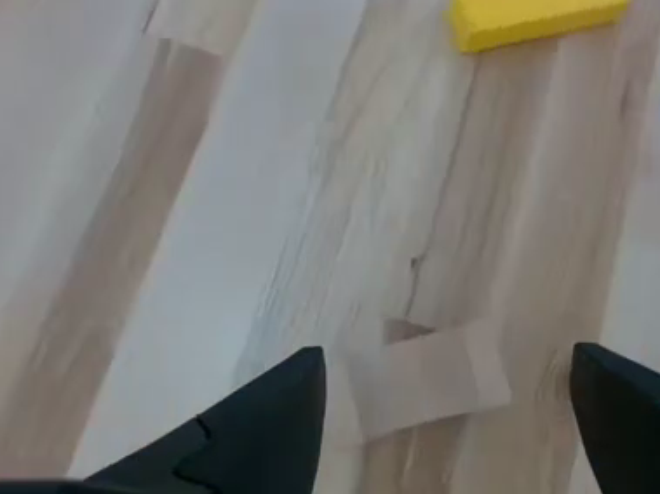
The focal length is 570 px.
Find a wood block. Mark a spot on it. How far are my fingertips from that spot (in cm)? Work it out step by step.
Where the fingertips would meet: at (448, 372), depth ≈ 11.0 cm
Wood block: at (434, 378), depth ≈ 20.8 cm
Ahead = object depth - fingertip depth = 20.8 - 11.0 = 9.8 cm
Right of the fingertips ≈ 0.4 cm
Down from the fingertips ≈ 2.0 cm
Distance = √(ahead² + right² + down²) = √(9.8² + 0.4² + 2.0²) = 10.0 cm
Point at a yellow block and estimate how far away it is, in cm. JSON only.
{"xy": [535, 4], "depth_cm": 23.6}
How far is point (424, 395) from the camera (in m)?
0.207
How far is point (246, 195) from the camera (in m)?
0.222
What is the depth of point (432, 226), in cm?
22.7
